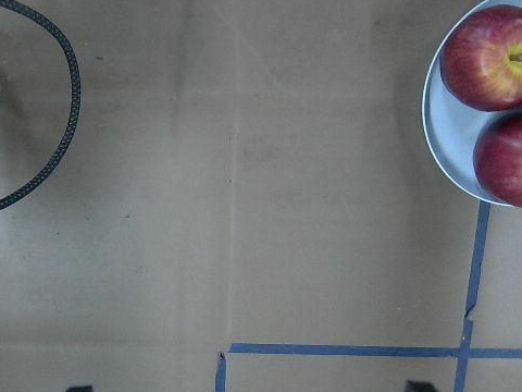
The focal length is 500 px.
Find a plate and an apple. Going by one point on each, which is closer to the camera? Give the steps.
Plate: at (454, 125), depth ~ 44.0 cm
Apple: at (497, 56), depth ~ 36.6 cm
Comparison: 36.6 < 44.0
Answer: apple
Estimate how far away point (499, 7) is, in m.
0.38
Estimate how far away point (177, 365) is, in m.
0.49
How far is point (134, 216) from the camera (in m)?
0.46
